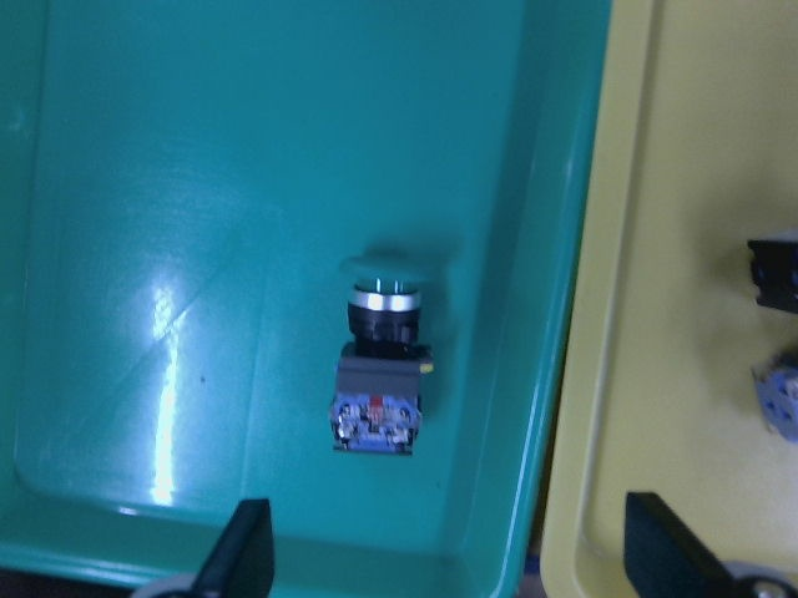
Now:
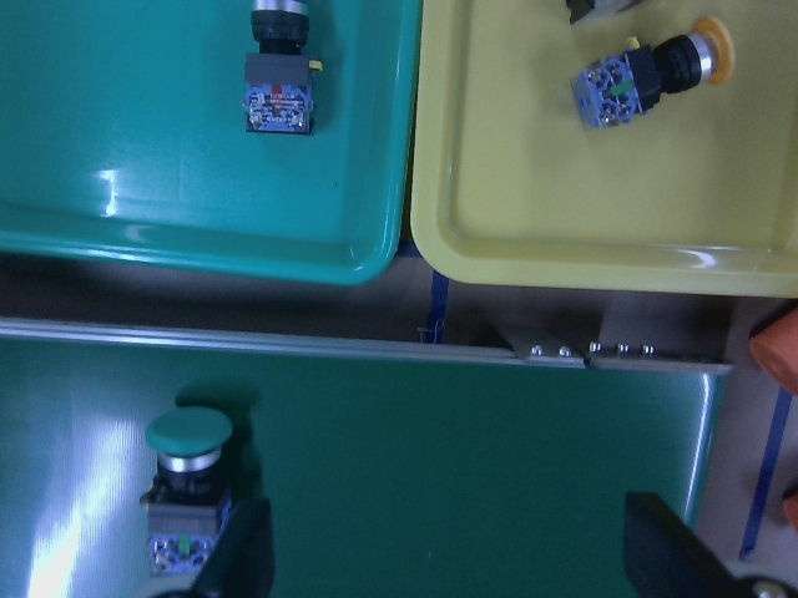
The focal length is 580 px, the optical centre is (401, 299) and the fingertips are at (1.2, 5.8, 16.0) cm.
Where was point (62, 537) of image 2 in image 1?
out of view
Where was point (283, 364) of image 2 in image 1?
out of view
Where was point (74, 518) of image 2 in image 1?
out of view
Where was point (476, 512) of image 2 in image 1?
out of view
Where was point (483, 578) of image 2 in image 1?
out of view
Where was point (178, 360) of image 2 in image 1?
out of view
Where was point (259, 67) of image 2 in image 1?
[355, 375]
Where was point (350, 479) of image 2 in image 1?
out of view
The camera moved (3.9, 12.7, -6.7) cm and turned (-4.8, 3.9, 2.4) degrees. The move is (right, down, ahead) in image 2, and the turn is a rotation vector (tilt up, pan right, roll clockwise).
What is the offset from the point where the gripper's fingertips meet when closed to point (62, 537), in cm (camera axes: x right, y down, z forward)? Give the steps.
In image 1: out of view, so can't triangulate
Depth by eye ≈ 29.6 cm
Right of the camera ≈ -17.4 cm
Down from the camera ≈ 12.3 cm
From the fingertips = (right, down, depth) - fingertips = (-17.4, 12.3, 29.6) - (1.2, 5.8, 16.0) = (-18.6, 6.5, 13.6) cm
Between the fingers? no
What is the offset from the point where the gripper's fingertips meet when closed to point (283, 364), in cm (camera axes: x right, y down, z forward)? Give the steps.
In image 1: out of view, so can't triangulate
Depth by eye ≈ 28.3 cm
Right of the camera = (x - centre x) · depth / focal length = (283 - 401) · 28.3 / 580 = -5.8 cm
Down from the camera = (y - centre y) · depth / focal length = (364 - 299) · 28.3 / 580 = 3.2 cm
From the fingertips = (right, down, depth) - fingertips = (-5.8, 3.2, 28.3) - (1.2, 5.8, 16.0) = (-7.0, -2.6, 12.3) cm
Between the fingers? no
